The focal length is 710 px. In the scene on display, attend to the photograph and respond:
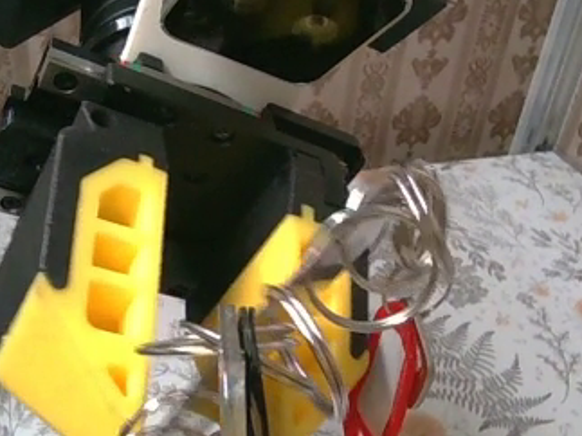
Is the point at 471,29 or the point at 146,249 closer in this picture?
the point at 146,249

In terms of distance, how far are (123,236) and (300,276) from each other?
4.2 centimetres

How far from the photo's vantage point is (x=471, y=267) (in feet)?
2.254

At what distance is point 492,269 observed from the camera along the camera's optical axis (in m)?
0.688

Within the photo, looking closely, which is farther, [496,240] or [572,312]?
[496,240]

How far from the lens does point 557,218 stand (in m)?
0.778

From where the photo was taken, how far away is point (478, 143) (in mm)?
962

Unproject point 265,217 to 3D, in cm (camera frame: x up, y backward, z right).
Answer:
(0.0, -18.9, -0.7)

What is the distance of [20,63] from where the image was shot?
26.92 inches

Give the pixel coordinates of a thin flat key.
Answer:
[236, 402]

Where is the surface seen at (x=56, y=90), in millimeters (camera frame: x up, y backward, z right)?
(31, -169, -57)

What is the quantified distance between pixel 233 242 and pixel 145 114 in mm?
49

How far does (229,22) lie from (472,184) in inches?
27.31

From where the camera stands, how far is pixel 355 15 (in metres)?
0.154

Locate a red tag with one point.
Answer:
(372, 384)

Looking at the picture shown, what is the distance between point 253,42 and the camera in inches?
6.54

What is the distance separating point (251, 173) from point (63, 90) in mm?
53

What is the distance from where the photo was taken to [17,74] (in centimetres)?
68.8
